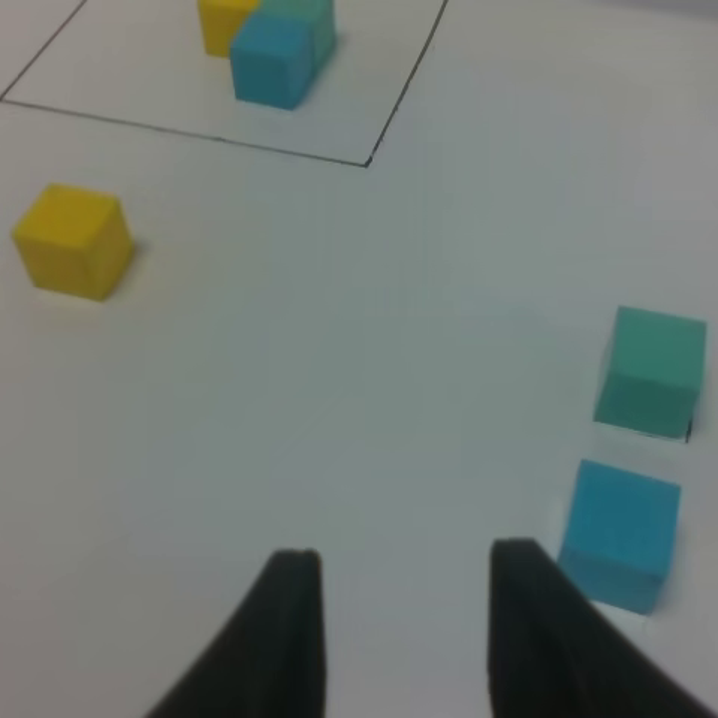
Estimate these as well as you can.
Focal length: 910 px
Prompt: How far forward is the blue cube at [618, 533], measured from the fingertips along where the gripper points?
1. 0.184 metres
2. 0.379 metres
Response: 1

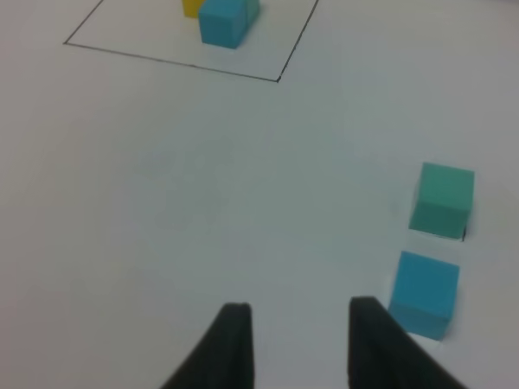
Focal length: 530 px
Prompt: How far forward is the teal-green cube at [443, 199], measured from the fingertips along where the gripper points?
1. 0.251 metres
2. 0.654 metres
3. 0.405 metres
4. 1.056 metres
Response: 1

